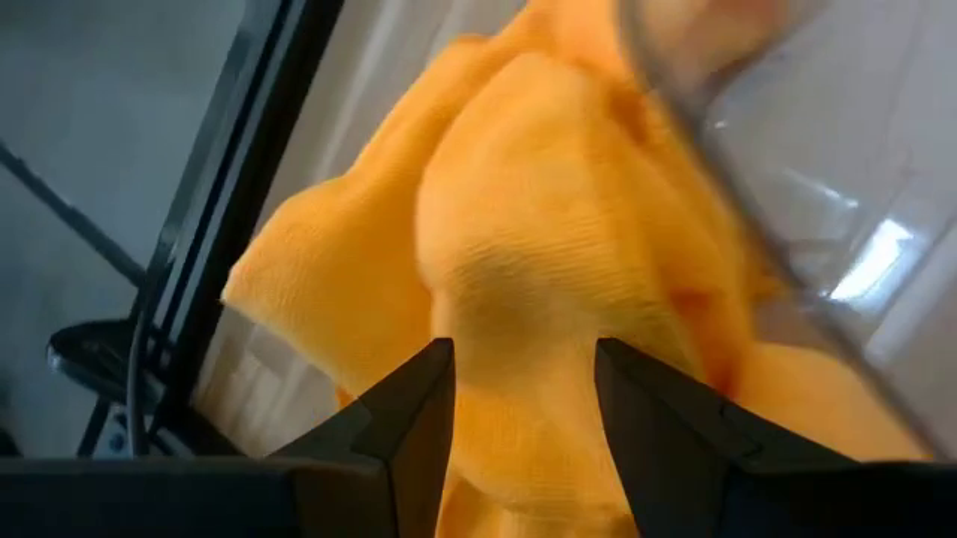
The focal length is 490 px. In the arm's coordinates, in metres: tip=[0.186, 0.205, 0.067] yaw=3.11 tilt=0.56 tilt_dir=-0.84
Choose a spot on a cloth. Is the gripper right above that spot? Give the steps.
Cloth: at (515, 323)
Spot straight below the gripper: (545, 352)
Offset right in the image ≈ -0.006 m
Offset up in the image ≈ 0.008 m
Image right, in the arm's axes = (cos(yaw), sin(yaw)) = (cos(3.11), sin(3.11)) = (-1.000, 0.032)
Image up, in the arm's axes = (-sin(yaw), cos(yaw)) = (-0.032, -1.000)
Move = offset right · image right + offset up · image up = -0.006 · (-1.000, 0.032) + 0.008 · (-0.032, -1.000) = (0.006, -0.008) m
Goal = tip + move = (0.186, 0.205) + (0.006, -0.008) = (0.192, 0.197) m
Length of the move = √(0.006² + (-0.008)²) = 0.010 m
Lined up (within 0.02 m)? 0.010 < 0.02, so yes
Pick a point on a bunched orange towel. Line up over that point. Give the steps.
Bunched orange towel: at (522, 224)
Spot straight below the gripper: (545, 352)
Offset right in the image ≈ -0.002 m
Offset up in the image ≈ 0.031 m
Image right, in the arm's axes = (cos(yaw), sin(yaw)) = (cos(3.11), sin(3.11)) = (-1.000, 0.032)
Image up, in the arm's axes = (-sin(yaw), cos(yaw)) = (-0.032, -1.000)
Move = offset right · image right + offset up · image up = -0.002 · (-1.000, 0.032) + 0.031 · (-0.032, -1.000) = (0.001, -0.031) m
Goal = tip + move = (0.186, 0.205) + (0.001, -0.031) = (0.187, 0.174) m
Length of the move = √(0.001² + (-0.031)²) = 0.031 m
Already lined up (within 0.02 m)? 0.031 ≥ 0.02, so no
